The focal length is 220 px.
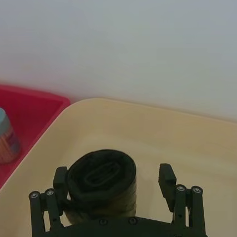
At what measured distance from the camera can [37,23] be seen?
29.9cm

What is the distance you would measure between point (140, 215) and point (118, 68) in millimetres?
198

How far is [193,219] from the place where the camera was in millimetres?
128

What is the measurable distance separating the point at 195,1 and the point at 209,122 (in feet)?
0.485

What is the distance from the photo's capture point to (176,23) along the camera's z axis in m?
0.239

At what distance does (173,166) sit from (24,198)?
21.1 cm

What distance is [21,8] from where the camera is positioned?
290mm

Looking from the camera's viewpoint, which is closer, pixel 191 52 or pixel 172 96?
pixel 191 52

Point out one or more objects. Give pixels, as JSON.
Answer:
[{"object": "bag", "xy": [101, 180]}]

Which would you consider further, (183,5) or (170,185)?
(183,5)

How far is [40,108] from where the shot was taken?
0.367 m

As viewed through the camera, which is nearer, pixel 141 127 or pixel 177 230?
pixel 177 230

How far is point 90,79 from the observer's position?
0.336 metres

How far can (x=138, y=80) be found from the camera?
310mm

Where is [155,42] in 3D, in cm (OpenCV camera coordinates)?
(4.3, -8.9, 26.4)

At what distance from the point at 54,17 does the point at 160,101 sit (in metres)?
0.185

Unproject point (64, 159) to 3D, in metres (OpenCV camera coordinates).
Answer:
(-0.084, 0.062, 0.330)

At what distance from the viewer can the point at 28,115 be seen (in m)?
0.387
